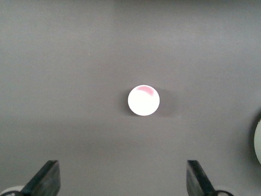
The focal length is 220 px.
please estimate depth for the spot at x=95, y=13
Options: 41.2 inches | 23.3 inches | 7.5 inches | 13.2 inches
Answer: 23.3 inches
Need depth of the pink cup seen at x=143, y=101 from the camera.
Options: 22.8 inches | 10.8 inches | 5.1 inches | 48.3 inches
Answer: 22.8 inches
From where this photo was taken, how far away is the spot at x=85, y=1?
Options: 23.2 inches | 10.8 inches
Answer: 23.2 inches
Depth reading at the spot at x=137, y=182?
Options: 47.2 inches | 85.7 inches | 26.0 inches | 155.5 inches
Answer: 26.0 inches
distance from camera to the spot at x=255, y=116?
Options: 46.9 inches | 23.9 inches | 180.2 inches | 91.9 inches
Answer: 23.9 inches
Depth to the spot at x=113, y=106, please.
Options: 24.8 inches | 16.2 inches
Answer: 24.8 inches
From this vantage point, how far off is the spot at x=5, y=59?
Options: 24.7 inches | 3.8 inches | 7.1 inches | 13.2 inches
Answer: 24.7 inches
